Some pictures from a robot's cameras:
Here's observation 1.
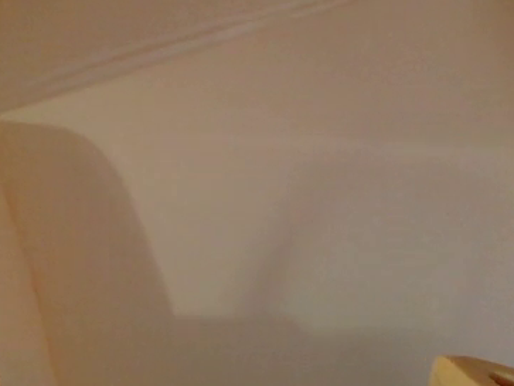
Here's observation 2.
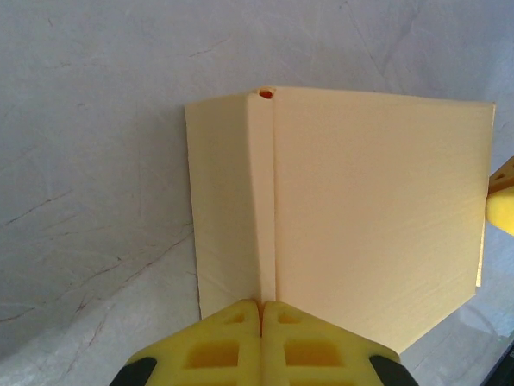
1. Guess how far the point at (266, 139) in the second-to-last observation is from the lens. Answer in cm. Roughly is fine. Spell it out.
thirteen centimetres
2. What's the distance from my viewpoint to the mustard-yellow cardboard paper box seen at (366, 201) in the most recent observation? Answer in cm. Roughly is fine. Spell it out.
eleven centimetres
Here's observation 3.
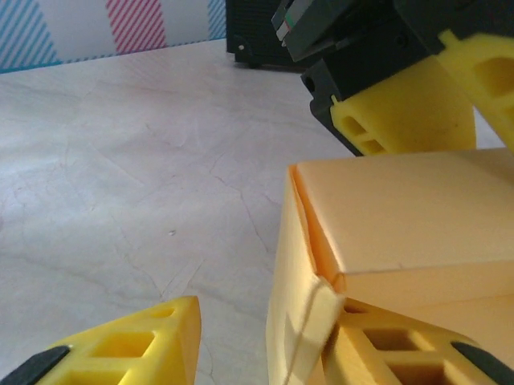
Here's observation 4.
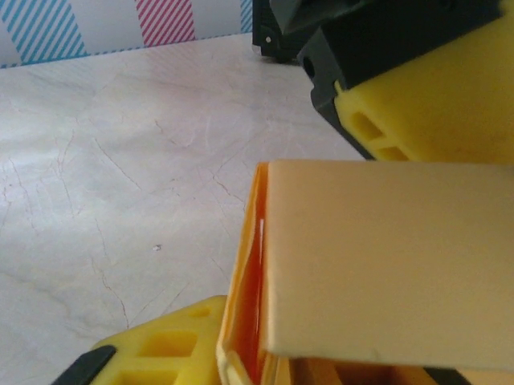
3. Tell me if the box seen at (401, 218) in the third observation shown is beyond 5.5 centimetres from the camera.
yes
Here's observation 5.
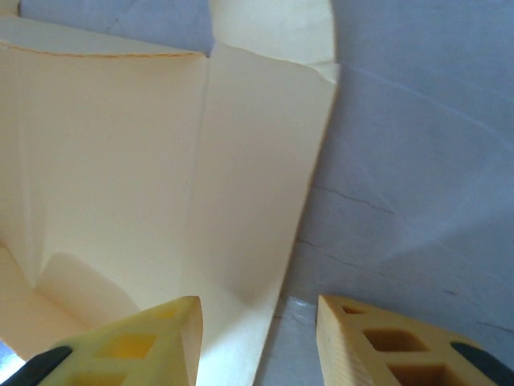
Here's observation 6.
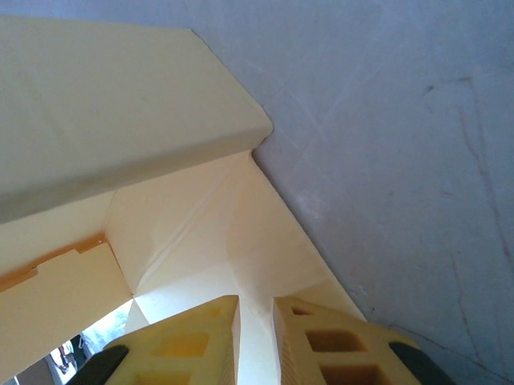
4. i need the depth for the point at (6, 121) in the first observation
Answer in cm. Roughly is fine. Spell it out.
twelve centimetres
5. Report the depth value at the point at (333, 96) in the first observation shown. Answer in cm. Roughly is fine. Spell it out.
thirteen centimetres
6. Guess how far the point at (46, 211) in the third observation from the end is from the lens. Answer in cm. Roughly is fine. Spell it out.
twenty centimetres
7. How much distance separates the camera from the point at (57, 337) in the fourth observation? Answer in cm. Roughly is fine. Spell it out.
fourteen centimetres
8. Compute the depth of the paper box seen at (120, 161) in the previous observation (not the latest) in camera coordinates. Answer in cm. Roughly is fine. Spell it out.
twelve centimetres
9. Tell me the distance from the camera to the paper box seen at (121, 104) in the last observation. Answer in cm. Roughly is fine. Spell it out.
five centimetres
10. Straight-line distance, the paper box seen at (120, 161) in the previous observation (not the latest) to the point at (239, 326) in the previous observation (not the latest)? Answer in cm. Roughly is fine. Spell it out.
eight centimetres
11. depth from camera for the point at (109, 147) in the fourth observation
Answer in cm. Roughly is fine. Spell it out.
twenty-five centimetres
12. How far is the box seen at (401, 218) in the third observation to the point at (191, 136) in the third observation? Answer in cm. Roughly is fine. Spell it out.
twenty-five centimetres
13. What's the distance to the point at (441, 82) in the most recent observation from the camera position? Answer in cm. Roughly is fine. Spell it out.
five centimetres
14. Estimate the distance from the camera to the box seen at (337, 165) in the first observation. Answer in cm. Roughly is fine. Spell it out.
thirteen centimetres
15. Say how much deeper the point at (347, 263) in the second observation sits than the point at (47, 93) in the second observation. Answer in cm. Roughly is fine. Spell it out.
two centimetres
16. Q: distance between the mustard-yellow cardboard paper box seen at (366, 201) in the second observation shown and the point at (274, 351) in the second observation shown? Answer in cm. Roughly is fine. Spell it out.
six centimetres
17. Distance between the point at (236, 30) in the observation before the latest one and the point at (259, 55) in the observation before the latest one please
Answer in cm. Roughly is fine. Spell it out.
one centimetre
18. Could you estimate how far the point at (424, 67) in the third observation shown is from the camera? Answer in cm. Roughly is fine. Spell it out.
eleven centimetres
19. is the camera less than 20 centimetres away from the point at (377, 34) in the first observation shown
yes
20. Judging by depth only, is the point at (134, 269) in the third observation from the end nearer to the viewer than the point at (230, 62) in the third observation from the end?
yes
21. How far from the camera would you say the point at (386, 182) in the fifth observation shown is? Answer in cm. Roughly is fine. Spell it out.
eight centimetres
